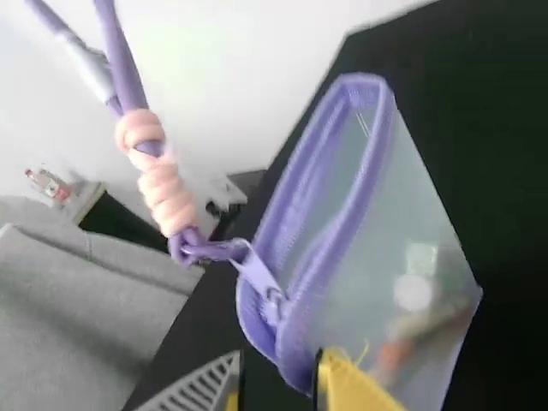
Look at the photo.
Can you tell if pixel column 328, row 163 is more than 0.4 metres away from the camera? no
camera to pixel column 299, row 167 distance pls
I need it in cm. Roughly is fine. 16
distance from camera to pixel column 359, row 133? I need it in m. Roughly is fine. 0.16
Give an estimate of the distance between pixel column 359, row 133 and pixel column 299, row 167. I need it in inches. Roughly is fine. 1
